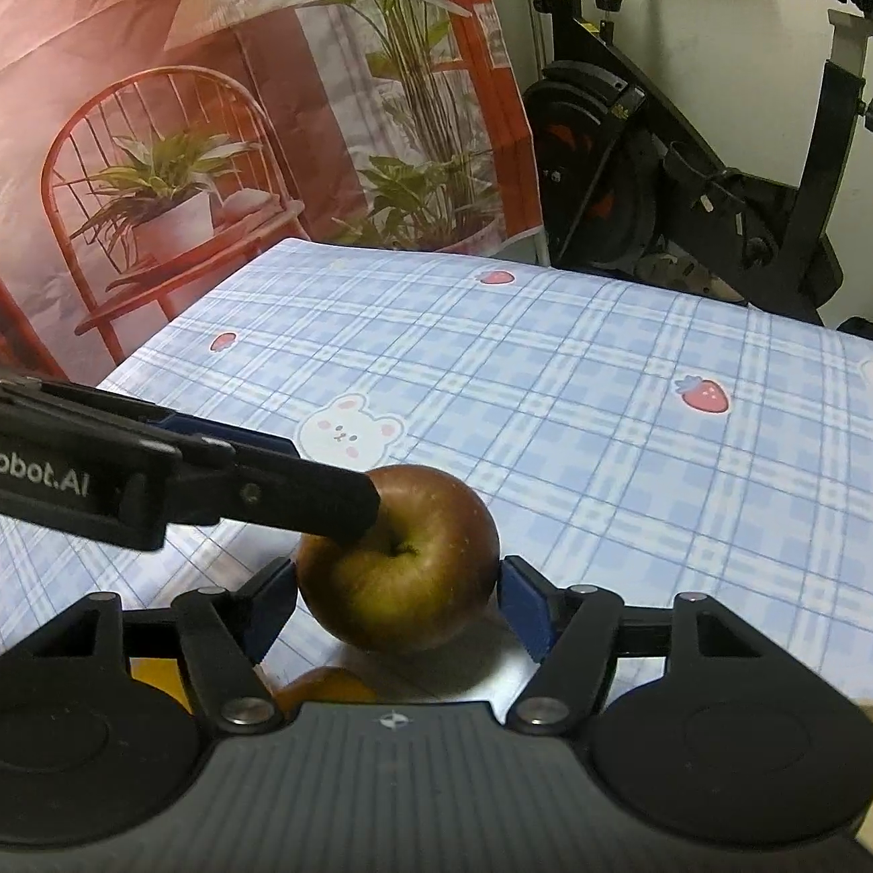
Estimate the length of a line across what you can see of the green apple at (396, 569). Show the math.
Real span ~ 5.7 cm
Opposite edges: (331, 633), (475, 493)
Span in the image = sqrt((475 - 331)**2 + (633 - 493)**2) = 201 px
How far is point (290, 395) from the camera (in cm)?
30.2
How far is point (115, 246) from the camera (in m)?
0.695
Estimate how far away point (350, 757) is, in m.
0.048
